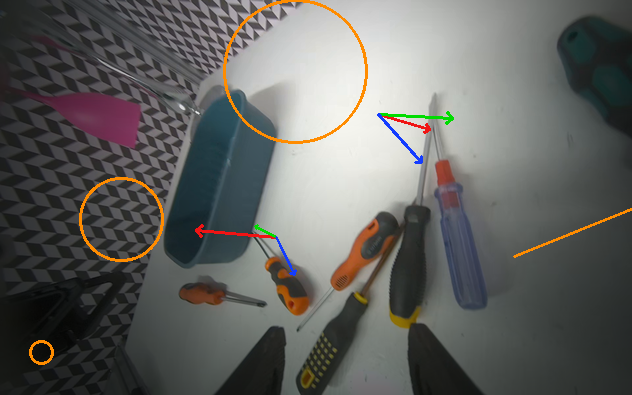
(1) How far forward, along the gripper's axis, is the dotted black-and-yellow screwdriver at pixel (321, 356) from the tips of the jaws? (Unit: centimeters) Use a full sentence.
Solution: To be level with the dotted black-and-yellow screwdriver at pixel (321, 356), the gripper must still advance 5.3 cm.
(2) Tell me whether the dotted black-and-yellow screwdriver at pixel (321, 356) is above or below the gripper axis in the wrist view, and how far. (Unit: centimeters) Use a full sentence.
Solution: Aligning the fingers with the dotted black-and-yellow screwdriver at pixel (321, 356), as seen in the wrist camera, takes a vertical move of 10.3 cm down.
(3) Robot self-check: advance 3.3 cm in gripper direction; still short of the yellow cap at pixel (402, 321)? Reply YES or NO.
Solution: YES.
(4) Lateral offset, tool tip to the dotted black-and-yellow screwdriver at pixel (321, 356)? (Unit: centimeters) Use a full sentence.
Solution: The side-to-side move that centers the gripper on the dotted black-and-yellow screwdriver at pixel (321, 356) is 1.3 cm left.
